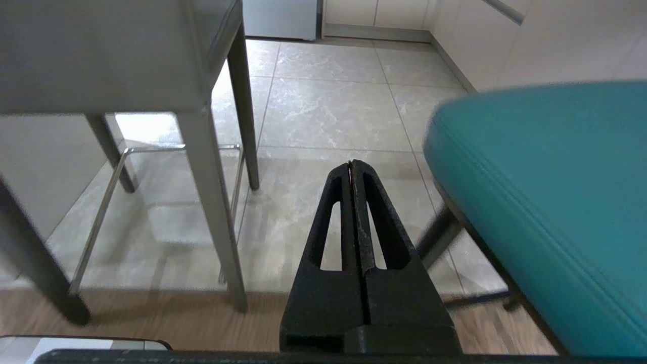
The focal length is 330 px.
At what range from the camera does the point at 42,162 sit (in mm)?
863

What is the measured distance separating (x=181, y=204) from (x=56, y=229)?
13.16 inches

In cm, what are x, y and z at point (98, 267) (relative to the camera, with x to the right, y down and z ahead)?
(-59.2, 22.0, 83.8)

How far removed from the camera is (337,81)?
1.743m

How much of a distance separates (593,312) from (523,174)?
0.331ft

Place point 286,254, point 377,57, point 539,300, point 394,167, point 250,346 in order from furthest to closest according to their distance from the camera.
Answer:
point 377,57, point 394,167, point 286,254, point 250,346, point 539,300

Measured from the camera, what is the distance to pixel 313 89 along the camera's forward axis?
1.658m

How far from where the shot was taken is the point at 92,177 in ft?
3.484

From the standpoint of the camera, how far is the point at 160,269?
84.7 centimetres

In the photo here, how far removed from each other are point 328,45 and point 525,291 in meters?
2.115

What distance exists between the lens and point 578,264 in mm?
197

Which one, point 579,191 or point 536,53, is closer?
point 579,191

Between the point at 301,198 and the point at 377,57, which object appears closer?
the point at 301,198

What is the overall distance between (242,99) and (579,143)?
2.412 ft

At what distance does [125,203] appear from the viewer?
100.1 cm

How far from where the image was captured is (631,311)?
6.75 inches

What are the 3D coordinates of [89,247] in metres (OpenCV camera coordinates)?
(-0.536, 0.148, 0.729)

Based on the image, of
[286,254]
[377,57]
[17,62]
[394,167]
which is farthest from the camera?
[377,57]

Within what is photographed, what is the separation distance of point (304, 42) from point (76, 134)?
151.4 centimetres

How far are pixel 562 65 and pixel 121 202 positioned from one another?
1443 mm

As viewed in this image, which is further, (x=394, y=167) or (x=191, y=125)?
(x=394, y=167)

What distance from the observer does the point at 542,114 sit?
30.4 centimetres

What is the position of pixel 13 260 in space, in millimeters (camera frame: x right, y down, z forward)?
(-534, 132, 550)
